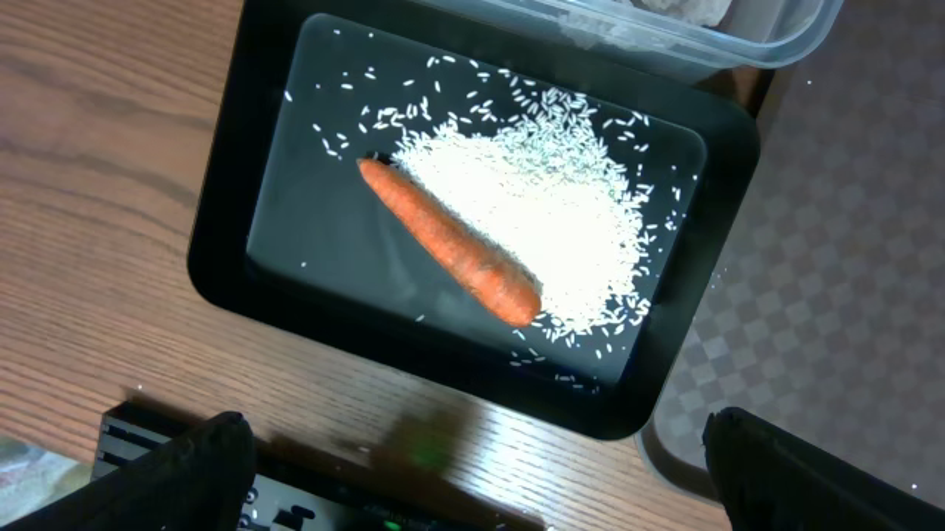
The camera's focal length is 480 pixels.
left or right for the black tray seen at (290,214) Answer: Left
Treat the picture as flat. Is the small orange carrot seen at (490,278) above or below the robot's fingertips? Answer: Above
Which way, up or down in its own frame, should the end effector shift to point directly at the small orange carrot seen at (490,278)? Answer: Down
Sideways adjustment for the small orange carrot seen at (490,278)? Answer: Right 0.9 cm
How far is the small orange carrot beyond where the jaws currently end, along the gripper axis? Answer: 16.7 cm
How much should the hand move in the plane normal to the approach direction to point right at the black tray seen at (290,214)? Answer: Left 11.5 cm / down 3.0 cm
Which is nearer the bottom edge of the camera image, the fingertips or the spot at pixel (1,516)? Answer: The spot at pixel (1,516)
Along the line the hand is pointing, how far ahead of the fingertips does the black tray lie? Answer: 21.1 cm
